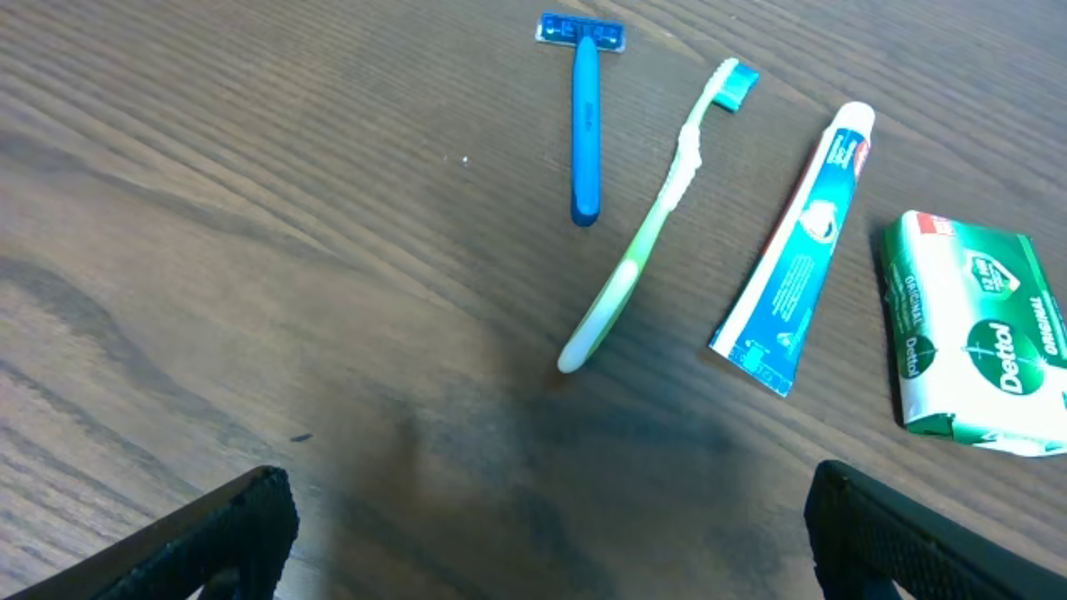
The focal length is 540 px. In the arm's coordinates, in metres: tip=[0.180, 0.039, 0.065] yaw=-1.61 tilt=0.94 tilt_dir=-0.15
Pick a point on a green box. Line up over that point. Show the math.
Green box: pixel (979, 339)
Where the gripper would land: (492, 527)
Offset right in the image ~ 0.163 m
Offset up in the image ~ 0.061 m
Image right, in the arm's axes = (cos(yaw), sin(yaw)) = (cos(-1.61), sin(-1.61)) = (-0.039, -0.999)
Image up, in the arm's axes = (-sin(yaw), cos(yaw)) = (0.999, -0.039)
Move = offset right * image right + offset up * image up = 0.163 * (-0.039, -0.999) + 0.061 * (0.999, -0.039) = (0.055, -0.165) m
Goal = tip + move = (0.180, 0.039) + (0.055, -0.165) = (0.235, -0.126) m
Distance to move = sqrt(0.055**2 + (-0.165)**2) = 0.174 m
Lined up before the move (within 0.02 m)? 0.174 >= 0.02, so no
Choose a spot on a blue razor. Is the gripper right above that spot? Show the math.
Blue razor: pixel (591, 34)
Where the gripper would land: (492, 527)
Offset right in the image ~ 0.035 m
Offset up in the image ~ 0.218 m
Image right, in the arm's axes = (cos(yaw), sin(yaw)) = (cos(-1.61), sin(-1.61)) = (-0.039, -0.999)
Image up, in the arm's axes = (-sin(yaw), cos(yaw)) = (0.999, -0.039)
Move = offset right * image right + offset up * image up = 0.035 * (-0.039, -0.999) + 0.218 * (0.999, -0.039) = (0.216, -0.043) m
Goal = tip + move = (0.180, 0.039) + (0.216, -0.043) = (0.396, -0.004) m
Distance to move = sqrt(0.216**2 + (-0.043)**2) = 0.220 m
Lined up (within 0.02 m)? 0.220 >= 0.02, so no
